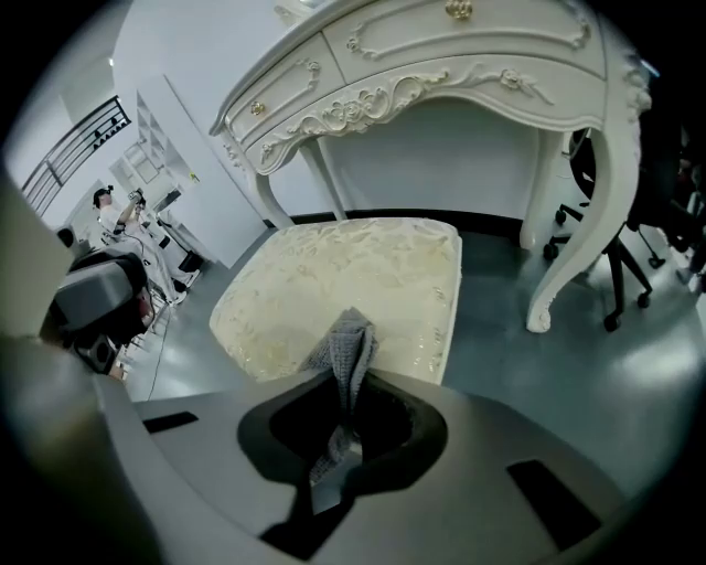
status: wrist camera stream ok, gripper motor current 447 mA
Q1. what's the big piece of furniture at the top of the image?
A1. It's an ornate white table with drawers, carved trim and curved legs.

Q2. Is it more than 2 inches from the camera to the spot at pixel <339, 301>? Reply YES or NO.
A2. YES

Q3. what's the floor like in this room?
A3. It's a smooth, slightly shiny grey-green floor.

Q4. Which one is closer up, the spot at pixel <360, 227> or the spot at pixel <200, 323>?
A4. the spot at pixel <360, 227>

Q5. The spot at pixel <237, 173> is how far from the camera?
A5. 43 inches

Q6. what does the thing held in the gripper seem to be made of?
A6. grey textured fabric

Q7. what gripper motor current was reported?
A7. The reported gripper motor current is 447 mA.

Q8. If I'm looking through this camera, how far away is the seat near <342, 281>?
A8. 6 inches

